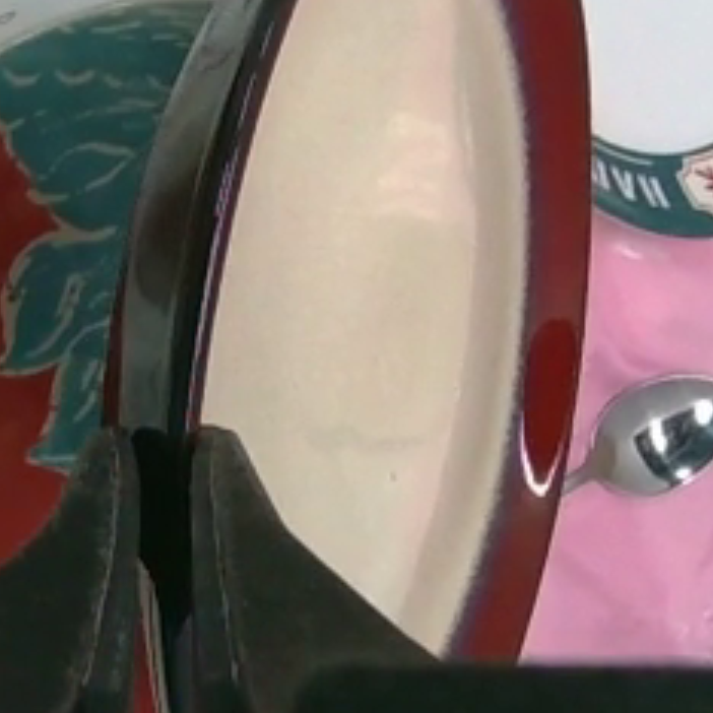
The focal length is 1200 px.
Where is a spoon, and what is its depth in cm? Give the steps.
Pixel: (665, 428)
Edges: (652, 382), (652, 495)
Apparent span = 495 - 382 = 113 px
Physical span: about 3.6 cm
Depth = focal length * physical span / apparent span = 1200 * 3.6 / 113 = 38.2 cm
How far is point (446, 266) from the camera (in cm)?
26.9
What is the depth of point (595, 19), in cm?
37.5
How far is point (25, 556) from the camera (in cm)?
10.0
